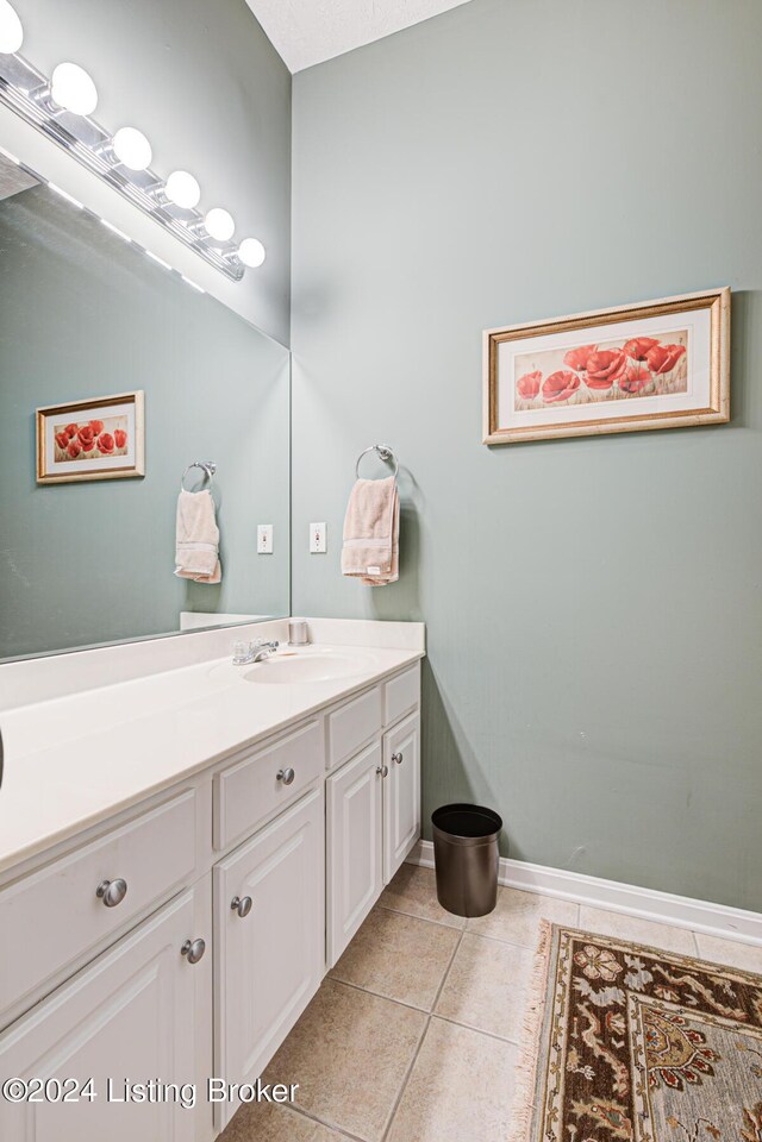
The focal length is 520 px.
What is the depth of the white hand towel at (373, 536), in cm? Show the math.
Endpoints: (375, 479), (373, 584)
Physical span ~ 35.7 cm
Span in the image = sqrt((375 - 373)**2 + (584 - 479)**2) = 105 px
Distance = focal length * physical span / span in the image = 520 * 35.7 / 105 = 176.8 cm
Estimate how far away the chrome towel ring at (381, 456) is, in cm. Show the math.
Endpoints: (355, 465), (398, 465)
Physical span ~ 15.5 cm
Span in the image = 398 - 355 = 43 px
Distance = focal length * physical span / span in the image = 520 * 15.5 / 43 = 187.4 cm
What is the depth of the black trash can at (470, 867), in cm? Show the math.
Endpoints: (466, 803), (466, 917)
Physical span ~ 34.5 cm
Span in the image = 917 - 803 = 114 px
Distance = focal length * physical span / span in the image = 520 * 34.5 / 114 = 157.4 cm
